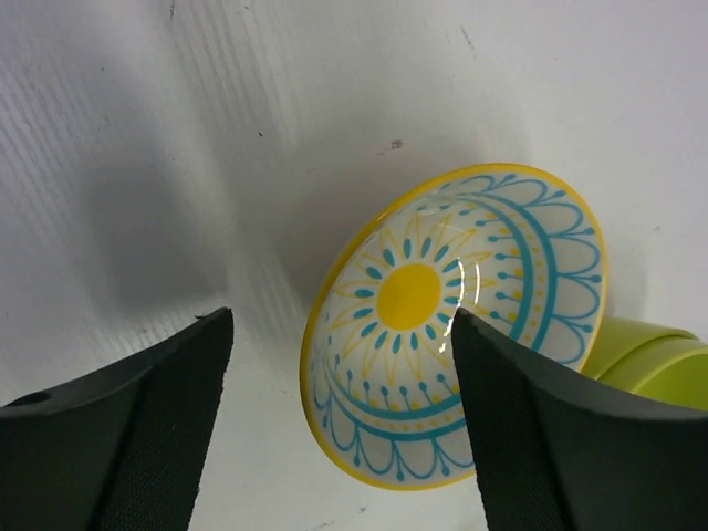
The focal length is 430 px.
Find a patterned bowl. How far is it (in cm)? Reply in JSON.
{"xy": [498, 240], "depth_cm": 17.4}
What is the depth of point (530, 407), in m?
0.08
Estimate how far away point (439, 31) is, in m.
0.16
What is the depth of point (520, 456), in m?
0.09
